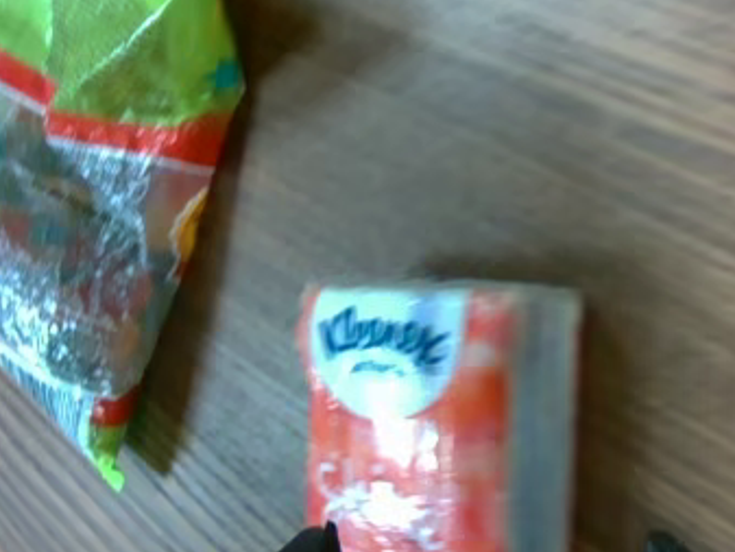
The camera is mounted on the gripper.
In this picture, how far from the camera is the surface at (278,358)? Use inches. Use a full sentence. Answer: In camera coordinates, the surface at (278,358) has a depth of 7.4 inches.
Next, the distance between the surface at (395,86) and the surface at (581,326). Use inches. Use a full sentence. Answer: The segment joining the surface at (395,86) and the surface at (581,326) has a length of 2.8 inches.
If you stretched a string from the tissue pack @ (435,483) straight to the surface at (515,282), how long would it be? Use inches. Use a full sentence. Answer: The estimated distance from the surface at (515,282) to the tissue pack @ (435,483) is 1.9 inches.
